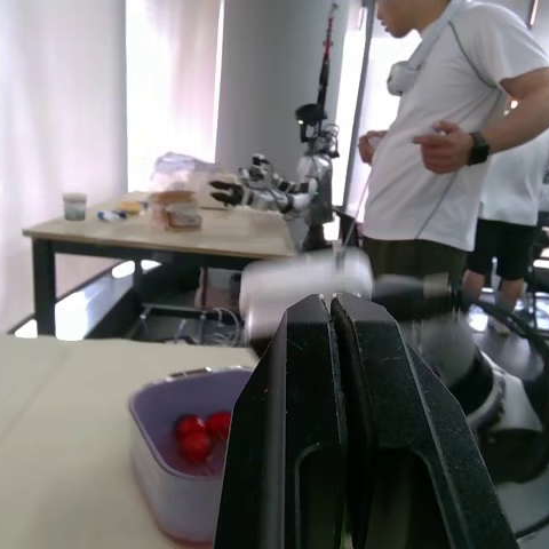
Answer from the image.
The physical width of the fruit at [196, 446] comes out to 3cm.
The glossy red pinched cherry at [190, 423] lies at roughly 43cm from the camera.
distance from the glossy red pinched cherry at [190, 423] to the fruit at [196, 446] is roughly 3cm
